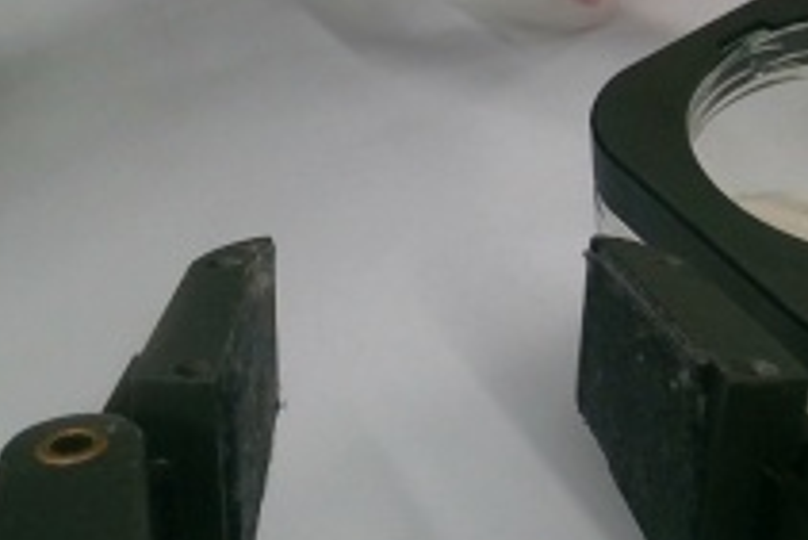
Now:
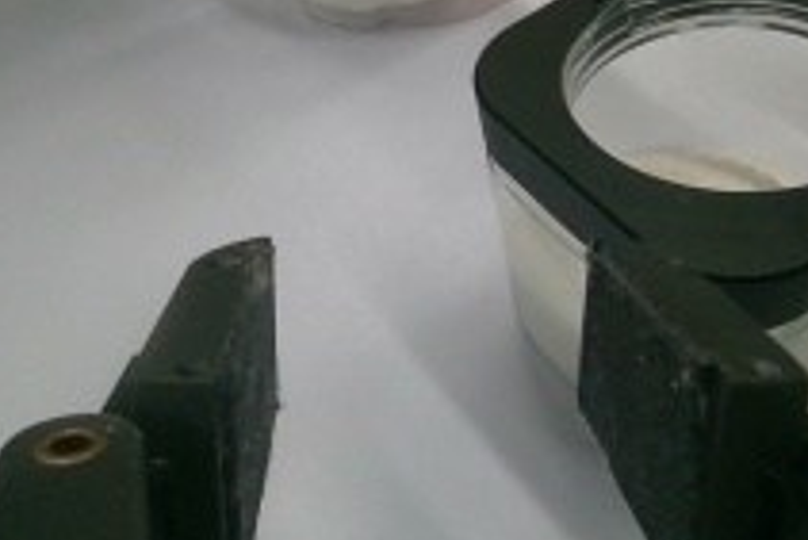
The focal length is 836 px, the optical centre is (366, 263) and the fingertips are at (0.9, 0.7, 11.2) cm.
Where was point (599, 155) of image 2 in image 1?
[716, 196]
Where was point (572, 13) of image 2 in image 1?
[696, 52]
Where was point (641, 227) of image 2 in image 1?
[762, 278]
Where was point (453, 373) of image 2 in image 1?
[532, 414]
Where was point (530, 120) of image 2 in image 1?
[640, 155]
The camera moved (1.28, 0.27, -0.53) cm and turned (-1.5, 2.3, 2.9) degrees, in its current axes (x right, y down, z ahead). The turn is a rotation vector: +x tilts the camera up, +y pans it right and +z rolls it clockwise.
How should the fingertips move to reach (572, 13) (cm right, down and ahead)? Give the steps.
Match in image 1: (696, 52)
Lens distortion: small
With the camera's turn undone = (696, 52) rotated by (1.5, -2.3, -2.9) degrees = (649, 16)
Disparity in x = 649 − 572 = 77 px
Pixels from centre = 649 − 366 = 283 px
Depth = (focal length × move right − pixels from centre × move ahead) ÷ disparity = (836 × 1.28 − 283 × (-0.53)) ÷ 77 = (1070.08 − (-149.99)) ÷ 77 = 1220.07 ÷ 77 = 15.8 cm
Right of the camera = (x − centre x) × depth ÷ focal length = (572 − 366) × 15.8 ÷ 836 = 3.9 cm
Down from the camera = (y − centre y) × depth ÷ focal length = (13 − 263) × 15.8 ÷ 836 = -4.7 cm
From the fingertips = (right, down, depth) − fingertips = (3.9, -4.7, 15.8) − (0.9, 0.7, 11.2) = (3.0, -5.4, 4.6) cm
Between the fingers? no
